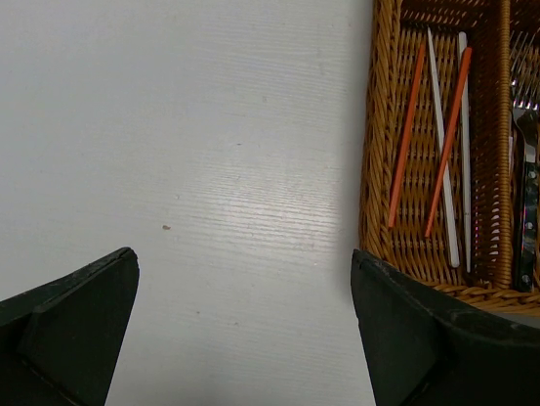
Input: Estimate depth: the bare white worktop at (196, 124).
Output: 0.362 m
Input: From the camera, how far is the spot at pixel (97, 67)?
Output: 0.371 m
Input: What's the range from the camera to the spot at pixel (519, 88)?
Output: 0.370 m
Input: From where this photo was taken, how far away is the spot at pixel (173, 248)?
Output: 0.336 m
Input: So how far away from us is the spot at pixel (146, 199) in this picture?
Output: 0.344 m
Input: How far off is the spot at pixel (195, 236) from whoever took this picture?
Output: 0.339 m
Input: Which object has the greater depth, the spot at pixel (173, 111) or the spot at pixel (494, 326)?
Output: The spot at pixel (173, 111)
